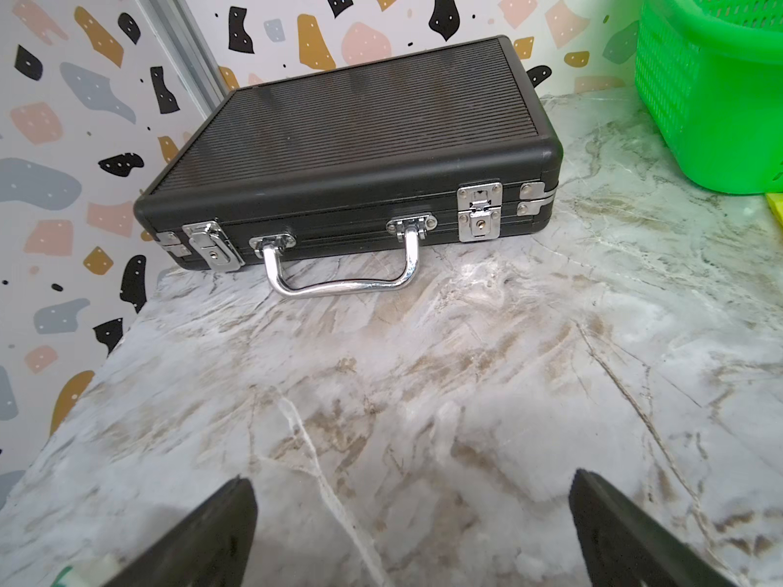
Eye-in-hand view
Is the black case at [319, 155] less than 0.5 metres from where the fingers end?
Yes.
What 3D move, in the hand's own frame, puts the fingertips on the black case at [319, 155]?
Left: 0.067 metres; up: 0.070 metres; forward: 0.190 metres.
